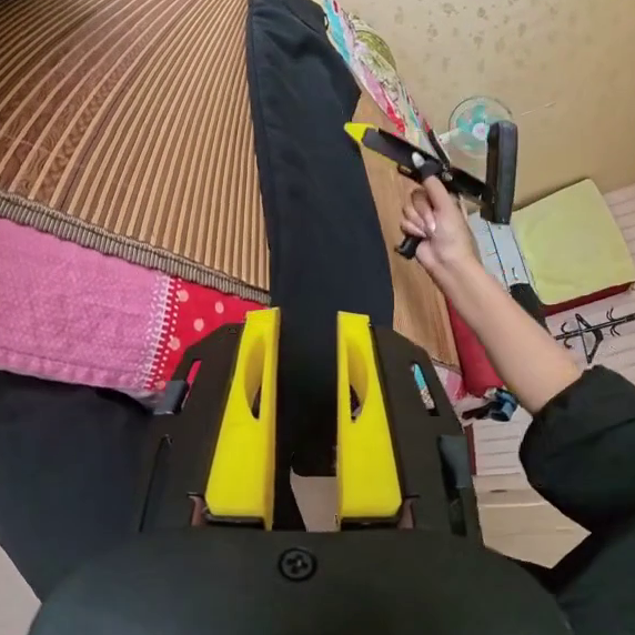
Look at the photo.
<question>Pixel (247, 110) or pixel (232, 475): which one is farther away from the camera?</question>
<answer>Of pixel (247, 110) and pixel (232, 475), the more remote from the camera is pixel (247, 110).</answer>
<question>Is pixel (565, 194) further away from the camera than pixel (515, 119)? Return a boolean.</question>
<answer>True</answer>
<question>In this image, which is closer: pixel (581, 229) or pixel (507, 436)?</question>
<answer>Pixel (581, 229) and pixel (507, 436) differ in depth, and the closer of them is pixel (581, 229).</answer>
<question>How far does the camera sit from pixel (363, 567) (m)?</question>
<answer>Relative to the camera, pixel (363, 567) sits at a depth of 0.04m.</answer>
